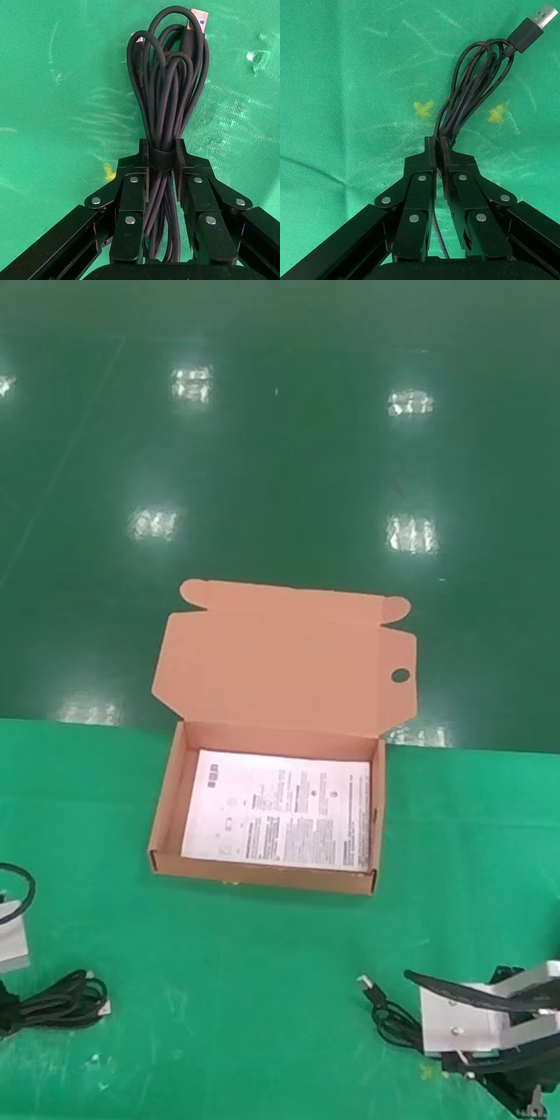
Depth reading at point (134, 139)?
17.5 cm
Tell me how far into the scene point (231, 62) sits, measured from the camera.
16.2 cm
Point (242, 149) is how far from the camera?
17.1 cm
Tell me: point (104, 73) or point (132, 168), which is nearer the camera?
point (132, 168)
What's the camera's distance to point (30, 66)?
17.2 cm
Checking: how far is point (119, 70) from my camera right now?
16.8 cm
